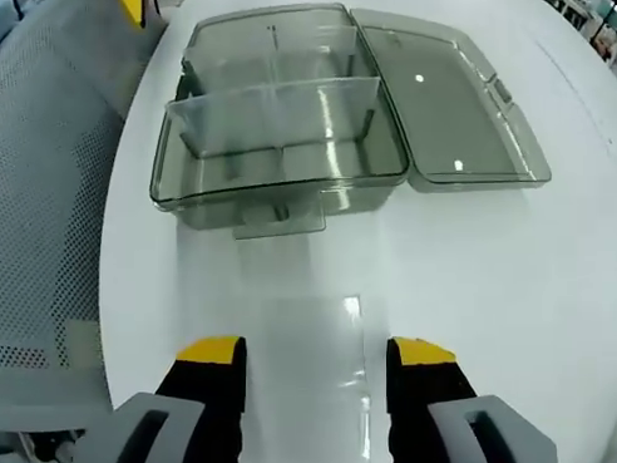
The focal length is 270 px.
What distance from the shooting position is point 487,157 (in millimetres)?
130

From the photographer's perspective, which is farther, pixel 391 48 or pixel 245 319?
pixel 391 48

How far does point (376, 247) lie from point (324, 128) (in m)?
0.077

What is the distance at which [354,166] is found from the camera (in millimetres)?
156

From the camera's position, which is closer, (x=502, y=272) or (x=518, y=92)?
(x=502, y=272)

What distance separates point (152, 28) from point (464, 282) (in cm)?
41.0

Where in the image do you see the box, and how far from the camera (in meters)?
(279,128), 0.147 meters

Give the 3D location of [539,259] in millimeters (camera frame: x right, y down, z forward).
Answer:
(165, 22, 135)

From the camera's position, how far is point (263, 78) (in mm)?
181

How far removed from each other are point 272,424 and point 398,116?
0.173 m

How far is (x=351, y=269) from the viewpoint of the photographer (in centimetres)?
14.0

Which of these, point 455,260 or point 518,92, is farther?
point 518,92

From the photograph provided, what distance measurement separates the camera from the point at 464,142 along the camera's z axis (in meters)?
0.133

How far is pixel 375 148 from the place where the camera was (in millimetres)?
140

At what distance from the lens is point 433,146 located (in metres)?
0.129

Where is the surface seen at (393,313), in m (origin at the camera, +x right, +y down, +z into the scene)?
(0.045, 0.044, 0.132)

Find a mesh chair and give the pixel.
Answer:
[3, 228]

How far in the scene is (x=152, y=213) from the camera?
0.153m

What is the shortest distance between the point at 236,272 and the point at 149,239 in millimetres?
64
